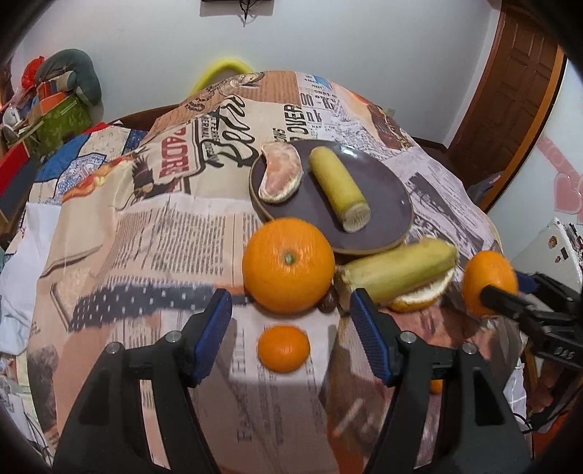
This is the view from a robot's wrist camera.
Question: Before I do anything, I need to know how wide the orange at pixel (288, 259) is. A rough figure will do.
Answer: 6 cm

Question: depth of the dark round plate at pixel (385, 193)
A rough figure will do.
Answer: 27 cm

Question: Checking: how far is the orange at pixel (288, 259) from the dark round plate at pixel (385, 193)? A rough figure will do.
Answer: 19 cm

